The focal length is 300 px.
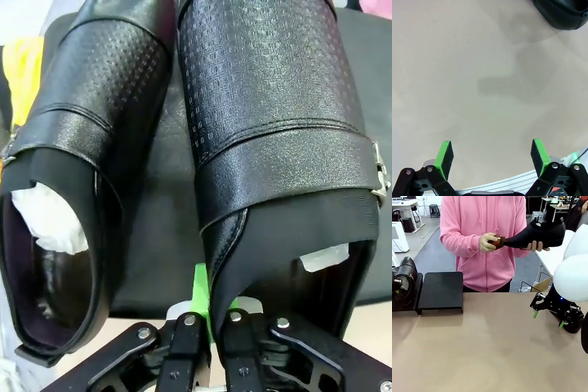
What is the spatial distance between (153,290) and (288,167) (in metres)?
0.172

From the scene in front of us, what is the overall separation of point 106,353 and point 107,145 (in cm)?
9.2

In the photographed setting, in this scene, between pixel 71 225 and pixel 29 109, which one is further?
pixel 29 109

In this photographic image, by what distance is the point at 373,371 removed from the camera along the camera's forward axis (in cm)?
6.3

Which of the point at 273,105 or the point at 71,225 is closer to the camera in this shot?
the point at 273,105

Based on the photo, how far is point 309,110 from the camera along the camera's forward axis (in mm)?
94

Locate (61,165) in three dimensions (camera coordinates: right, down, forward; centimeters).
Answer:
(-5.9, -1.3, 12.0)

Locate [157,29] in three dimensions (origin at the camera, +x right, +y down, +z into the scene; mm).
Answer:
(-25, -104, 163)

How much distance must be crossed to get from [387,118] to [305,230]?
0.185 metres

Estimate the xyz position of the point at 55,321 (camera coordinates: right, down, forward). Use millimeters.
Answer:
(-97, 85, 175)

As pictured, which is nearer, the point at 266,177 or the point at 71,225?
the point at 266,177

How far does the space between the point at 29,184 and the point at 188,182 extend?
0.118 meters

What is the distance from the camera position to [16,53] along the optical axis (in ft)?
1.595

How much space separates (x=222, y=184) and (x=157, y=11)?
0.439 feet

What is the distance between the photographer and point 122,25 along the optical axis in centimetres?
15.6

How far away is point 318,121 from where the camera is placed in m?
0.093

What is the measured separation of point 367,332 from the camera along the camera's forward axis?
0.272 metres

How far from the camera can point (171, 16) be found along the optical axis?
168 mm

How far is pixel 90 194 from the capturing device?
12.8cm

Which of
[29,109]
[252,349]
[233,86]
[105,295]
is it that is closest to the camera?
[252,349]

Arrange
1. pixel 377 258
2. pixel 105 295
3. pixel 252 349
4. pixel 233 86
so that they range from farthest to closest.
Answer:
1. pixel 377 258
2. pixel 105 295
3. pixel 233 86
4. pixel 252 349

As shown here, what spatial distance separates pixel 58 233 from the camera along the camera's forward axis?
164 millimetres

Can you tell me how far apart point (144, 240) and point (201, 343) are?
13.9cm
